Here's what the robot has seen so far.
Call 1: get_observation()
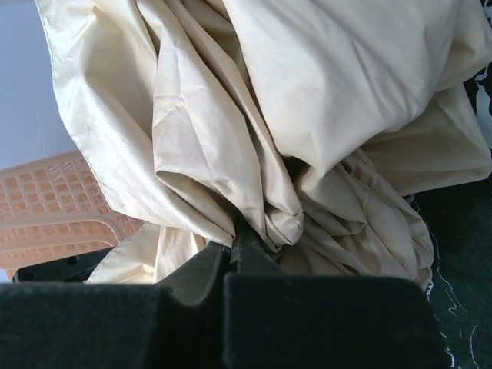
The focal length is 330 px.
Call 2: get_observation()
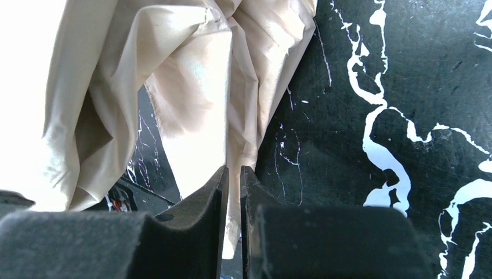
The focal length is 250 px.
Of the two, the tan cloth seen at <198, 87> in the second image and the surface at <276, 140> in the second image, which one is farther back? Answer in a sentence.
Ranking the tan cloth seen at <198, 87> in the second image and the surface at <276, 140> in the second image by depth, the farther comes out as the surface at <276, 140> in the second image.
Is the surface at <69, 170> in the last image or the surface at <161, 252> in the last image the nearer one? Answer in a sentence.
Of the surface at <69, 170> in the last image and the surface at <161, 252> in the last image, nearest the camera position is the surface at <161, 252> in the last image.
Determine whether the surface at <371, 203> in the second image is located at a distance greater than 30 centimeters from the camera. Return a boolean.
False
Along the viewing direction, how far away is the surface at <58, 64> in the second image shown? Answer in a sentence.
The camera is separated from the surface at <58, 64> in the second image shown by 8.7 centimeters.
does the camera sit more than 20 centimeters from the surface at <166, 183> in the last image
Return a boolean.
True
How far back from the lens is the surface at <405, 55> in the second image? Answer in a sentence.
The depth at the surface at <405, 55> in the second image is 11.6 centimeters.
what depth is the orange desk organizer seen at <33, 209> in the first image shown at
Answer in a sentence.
The orange desk organizer seen at <33, 209> in the first image shown lies at roughly 50.4 centimeters from the camera.
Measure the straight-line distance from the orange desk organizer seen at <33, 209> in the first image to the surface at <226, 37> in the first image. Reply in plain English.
Straight-line distance, the orange desk organizer seen at <33, 209> in the first image to the surface at <226, 37> in the first image: 50.0 centimeters.
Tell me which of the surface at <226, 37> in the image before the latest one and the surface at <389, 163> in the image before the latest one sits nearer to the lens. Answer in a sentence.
Of the surface at <226, 37> in the image before the latest one and the surface at <389, 163> in the image before the latest one, the camera is closer to the surface at <226, 37> in the image before the latest one.
